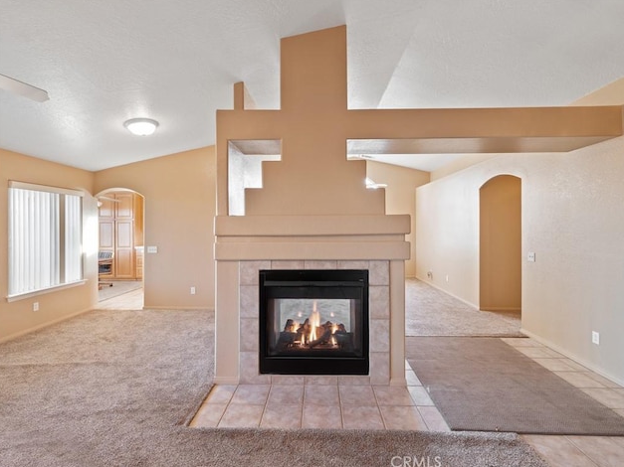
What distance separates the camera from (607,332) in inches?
114

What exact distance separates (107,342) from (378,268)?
3.40 meters

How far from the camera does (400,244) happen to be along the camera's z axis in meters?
2.67

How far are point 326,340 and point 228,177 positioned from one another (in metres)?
1.72

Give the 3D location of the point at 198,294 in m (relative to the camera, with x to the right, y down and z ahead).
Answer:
(-1.97, 1.06, 5.37)

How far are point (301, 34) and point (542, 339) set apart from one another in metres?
4.35

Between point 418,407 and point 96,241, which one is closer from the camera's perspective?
point 418,407

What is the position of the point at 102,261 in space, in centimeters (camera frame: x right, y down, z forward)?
(-547, 74, 808)

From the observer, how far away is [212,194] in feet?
17.6

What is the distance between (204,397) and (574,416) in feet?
9.14

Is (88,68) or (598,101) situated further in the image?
(598,101)

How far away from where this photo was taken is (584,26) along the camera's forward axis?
94.4 inches

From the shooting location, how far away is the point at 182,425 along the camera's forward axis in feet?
6.97

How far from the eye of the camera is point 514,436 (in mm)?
2008

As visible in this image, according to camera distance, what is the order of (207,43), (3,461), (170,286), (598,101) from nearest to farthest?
1. (3,461)
2. (207,43)
3. (598,101)
4. (170,286)

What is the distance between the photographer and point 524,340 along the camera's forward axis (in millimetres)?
3851

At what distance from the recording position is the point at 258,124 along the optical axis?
108 inches

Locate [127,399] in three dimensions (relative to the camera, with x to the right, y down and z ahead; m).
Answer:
(-1.46, 1.32, 2.46)

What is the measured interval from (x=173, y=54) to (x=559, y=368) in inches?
182

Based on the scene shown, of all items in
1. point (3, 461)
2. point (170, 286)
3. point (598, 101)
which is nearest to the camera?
point (3, 461)

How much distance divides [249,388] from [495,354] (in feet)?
8.70

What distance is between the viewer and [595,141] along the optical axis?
2875 millimetres
